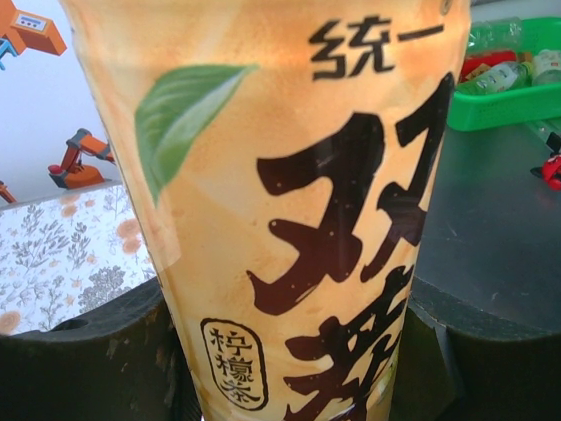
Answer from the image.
1. Are the camera and pixel (63,287) less than 0.3 meters apart? (Y/N)
N
2. quick check: pixel (72,153) or pixel (279,385) closer to cam?
pixel (279,385)
3. What distance separates pixel (314,268) from pixel (103,289)?
0.617 meters
4. Farther one, pixel (103,289) or pixel (432,365)?
pixel (103,289)
5. What's the camera depth reading for pixel (314,268)?
0.061 meters
6. Find the real distance, not the image one, between pixel (279,385) and pixel (432,365).
0.030 meters
7. Estimate the distance between the camera and pixel (94,231).
0.687 meters
8. Estimate how far pixel (94,231) lies from pixel (72,153) in the physical scene.
0.199 meters
